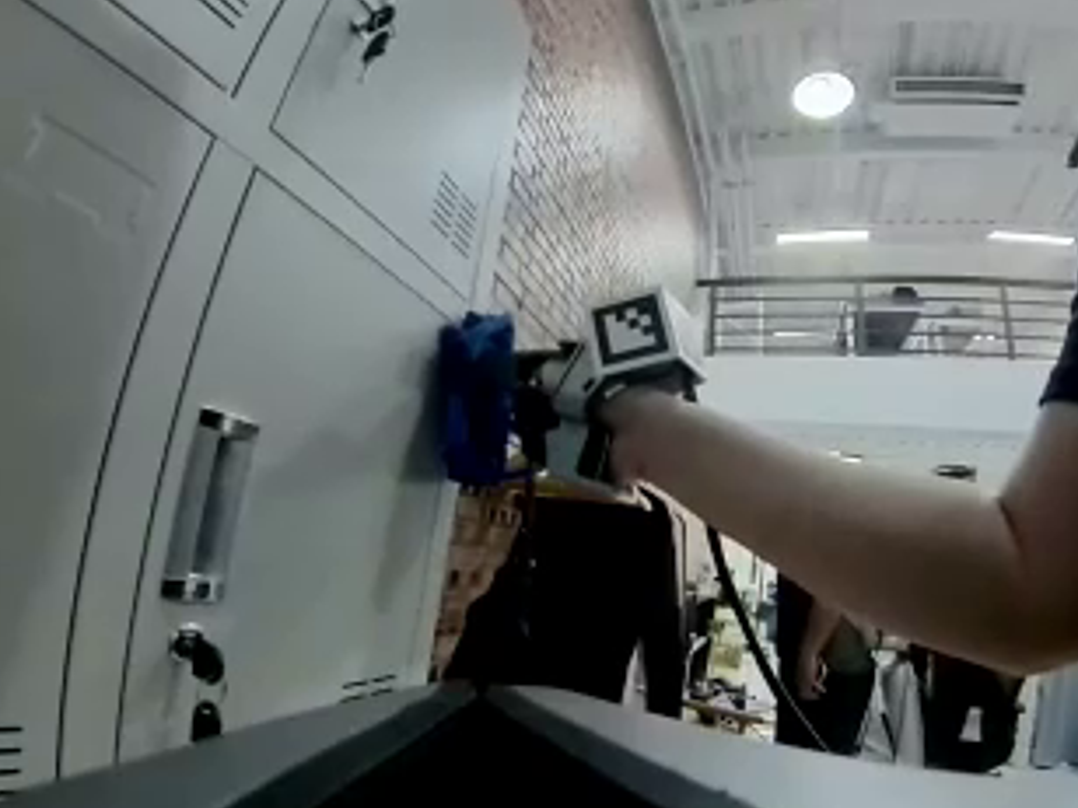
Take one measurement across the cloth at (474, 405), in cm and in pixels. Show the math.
Real span ~ 16.1 cm
Opposite edges: (474, 313), (474, 487)
Span in pixels = 487 - 313 = 174 px
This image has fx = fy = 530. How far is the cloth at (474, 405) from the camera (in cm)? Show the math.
Distance from the camera = focal length * real span / span in pixels = 530 * 16.1 / 174 = 49.0 cm
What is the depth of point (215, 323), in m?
0.27
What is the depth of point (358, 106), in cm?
35.7
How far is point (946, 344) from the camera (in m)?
3.65
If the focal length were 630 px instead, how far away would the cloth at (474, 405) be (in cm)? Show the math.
Distance from the camera = focal length * real span / span in pixels = 630 * 16.1 / 174 = 58.3 cm
